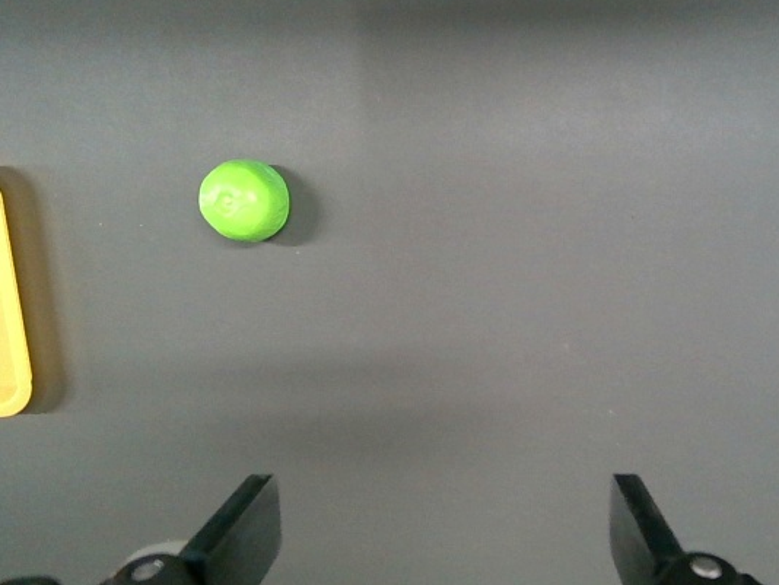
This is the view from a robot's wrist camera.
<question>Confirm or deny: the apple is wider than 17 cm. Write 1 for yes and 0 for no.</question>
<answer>0</answer>
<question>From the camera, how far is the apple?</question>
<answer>50.7 cm</answer>
